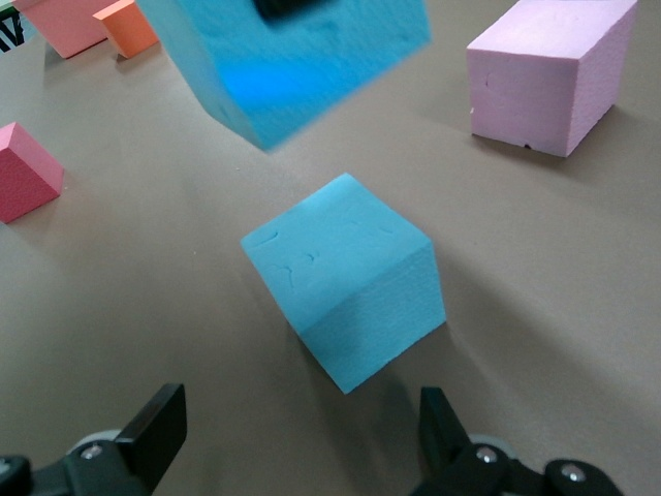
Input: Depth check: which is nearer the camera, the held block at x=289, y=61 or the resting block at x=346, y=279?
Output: the held block
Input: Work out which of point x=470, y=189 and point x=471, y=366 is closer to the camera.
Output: point x=471, y=366
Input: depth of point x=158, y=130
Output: 42.6 cm
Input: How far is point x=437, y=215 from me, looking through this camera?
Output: 23.9 cm
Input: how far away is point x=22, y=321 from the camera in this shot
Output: 28.7 cm
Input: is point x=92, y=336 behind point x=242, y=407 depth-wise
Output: yes
